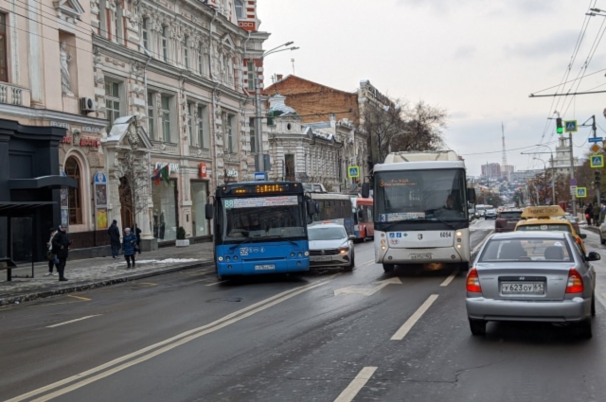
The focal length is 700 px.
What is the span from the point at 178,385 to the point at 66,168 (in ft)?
81.0

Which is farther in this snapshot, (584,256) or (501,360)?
(584,256)

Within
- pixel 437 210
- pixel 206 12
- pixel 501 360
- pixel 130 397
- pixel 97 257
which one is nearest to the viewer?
pixel 130 397

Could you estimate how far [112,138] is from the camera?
1298 inches

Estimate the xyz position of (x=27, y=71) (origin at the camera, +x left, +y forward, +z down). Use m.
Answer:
(10.83, 27.47, -5.07)

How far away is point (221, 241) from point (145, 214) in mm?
19079

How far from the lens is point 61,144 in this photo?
2923cm

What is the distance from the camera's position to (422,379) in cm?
735

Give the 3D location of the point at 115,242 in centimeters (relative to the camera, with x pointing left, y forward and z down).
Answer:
(815, 3042, 180)

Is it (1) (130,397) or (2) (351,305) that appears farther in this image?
(2) (351,305)

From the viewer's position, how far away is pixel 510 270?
9.18m

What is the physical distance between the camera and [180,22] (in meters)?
42.1

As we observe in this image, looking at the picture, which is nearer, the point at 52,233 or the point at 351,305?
the point at 351,305

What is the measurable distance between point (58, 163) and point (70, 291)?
10.5m

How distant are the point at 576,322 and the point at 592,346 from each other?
37 centimetres

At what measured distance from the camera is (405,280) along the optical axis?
1783 centimetres

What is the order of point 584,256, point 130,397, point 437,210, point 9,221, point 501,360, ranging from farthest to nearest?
point 9,221
point 437,210
point 584,256
point 501,360
point 130,397

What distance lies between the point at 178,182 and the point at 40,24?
49.2ft

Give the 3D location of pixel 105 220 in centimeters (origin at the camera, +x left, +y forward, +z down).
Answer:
(918, 3259, 89)

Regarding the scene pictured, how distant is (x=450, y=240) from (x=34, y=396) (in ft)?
42.5

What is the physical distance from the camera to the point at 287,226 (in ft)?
61.8

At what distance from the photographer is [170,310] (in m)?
13.9

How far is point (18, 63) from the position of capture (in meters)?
27.0
